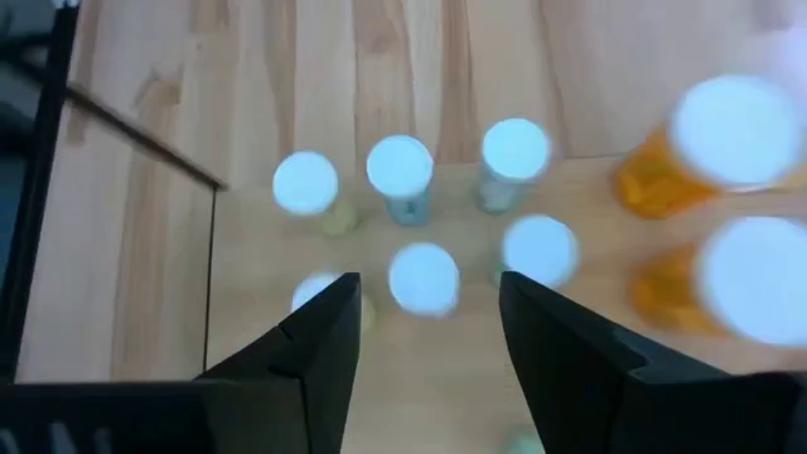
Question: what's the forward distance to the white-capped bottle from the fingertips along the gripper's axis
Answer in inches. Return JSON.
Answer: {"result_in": 1.6}

